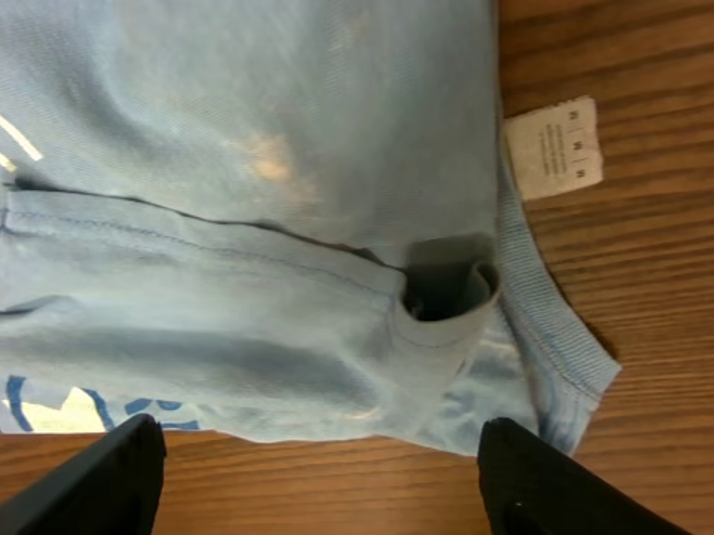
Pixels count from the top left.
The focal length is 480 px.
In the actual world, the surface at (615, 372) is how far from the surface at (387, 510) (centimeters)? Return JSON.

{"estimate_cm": 13.5}

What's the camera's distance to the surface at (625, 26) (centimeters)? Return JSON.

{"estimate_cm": 12.2}

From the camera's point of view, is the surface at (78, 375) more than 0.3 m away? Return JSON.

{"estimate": false}

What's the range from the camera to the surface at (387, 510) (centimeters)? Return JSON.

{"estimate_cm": 24.7}

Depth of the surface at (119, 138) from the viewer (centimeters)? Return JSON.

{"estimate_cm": 13.3}

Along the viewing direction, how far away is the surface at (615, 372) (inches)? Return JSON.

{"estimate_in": 7.0}

